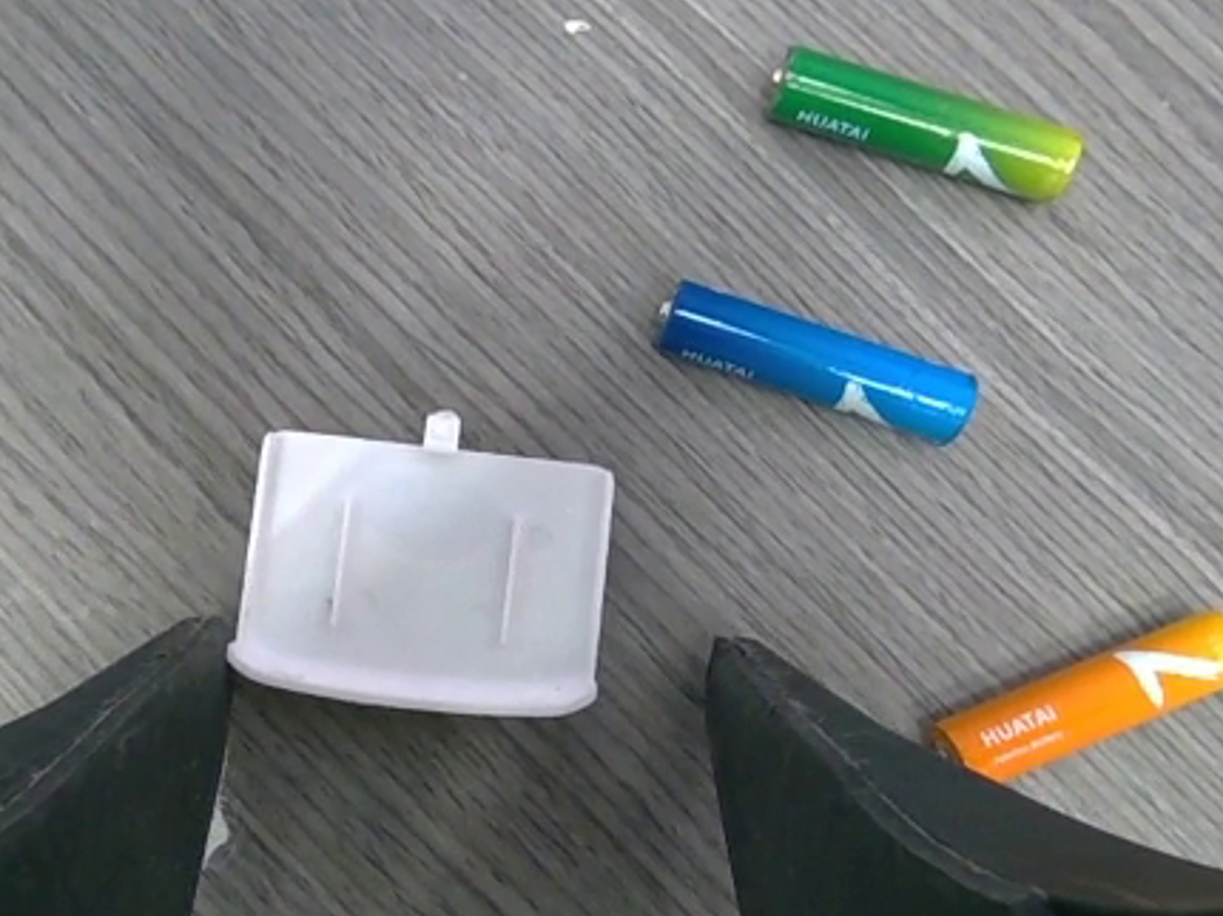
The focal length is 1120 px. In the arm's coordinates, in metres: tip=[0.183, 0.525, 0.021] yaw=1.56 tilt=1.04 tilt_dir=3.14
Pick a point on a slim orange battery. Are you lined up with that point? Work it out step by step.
Slim orange battery: at (1198, 655)
Where the gripper would land if it went straight down: (464, 659)
Error right in the image ~ 0.097 m
Error up in the image ~ 0.001 m
Image right, in the arm's axes = (cos(yaw), sin(yaw)) = (cos(1.56), sin(1.56)) = (0.011, 1.000)
Image up, in the arm's axes = (-sin(yaw), cos(yaw)) = (-1.000, 0.011)
Move = error right * image right + error up * image up = 0.097 * (0.011, 1.000) + 0.001 * (-1.000, 0.011) = (0.000, 0.097) m
New position = tip + move = (0.183, 0.525) + (0.000, 0.097) = (0.183, 0.622) m
Distance to move = sqrt(0.000**2 + 0.097**2) = 0.097 m
Lined up (within 0.02 m)? 0.097 >= 0.02, so no
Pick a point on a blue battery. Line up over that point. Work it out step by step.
Blue battery: at (712, 328)
Where the gripper would land if it went straight down: (464, 659)
Error right in the image ~ 0.034 m
Error up in the image ~ 0.043 m
Image right, in the arm's axes = (cos(yaw), sin(yaw)) = (cos(1.56), sin(1.56)) = (0.011, 1.000)
Image up, in the arm's axes = (-sin(yaw), cos(yaw)) = (-1.000, 0.011)
Move = error right * image right + error up * image up = 0.034 * (0.011, 1.000) + 0.043 * (-1.000, 0.011) = (-0.043, 0.034) m
New position = tip + move = (0.183, 0.525) + (-0.043, 0.034) = (0.140, 0.559) m
Distance to move = sqrt((-0.043)**2 + 0.034**2) = 0.055 m
Lined up before moving (within 0.02 m)? 0.055 >= 0.02, so no
